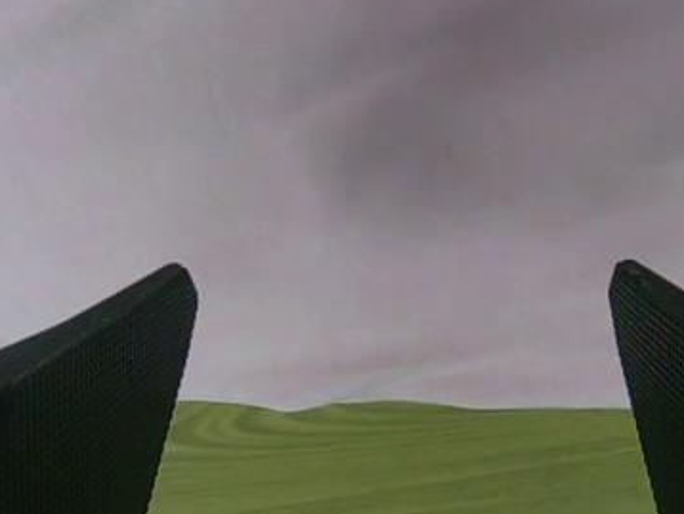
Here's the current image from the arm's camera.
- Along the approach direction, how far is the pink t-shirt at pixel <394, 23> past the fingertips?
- Looks like 4.8 centimetres.
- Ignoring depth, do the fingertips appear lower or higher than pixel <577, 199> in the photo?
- The fingertips are lower in the photo.
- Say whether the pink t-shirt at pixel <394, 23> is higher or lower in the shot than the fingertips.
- The pink t-shirt at pixel <394, 23> is higher in the shot.
